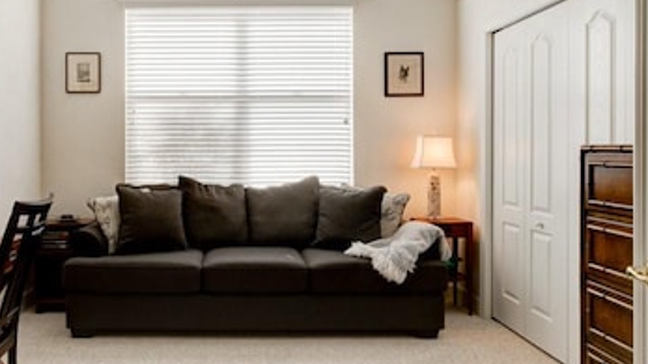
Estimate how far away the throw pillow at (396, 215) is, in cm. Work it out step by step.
Edges: (399, 192), (384, 238)
True size ≈ 32.8 cm
Size in pixels = √((399 - 384)² + (238 - 192)²) = 48 px
Focal length ≈ 680 px
Distance from the camera = focal length · true size / size in pixels = 680 · 32.8 / 48 = 464.7 cm
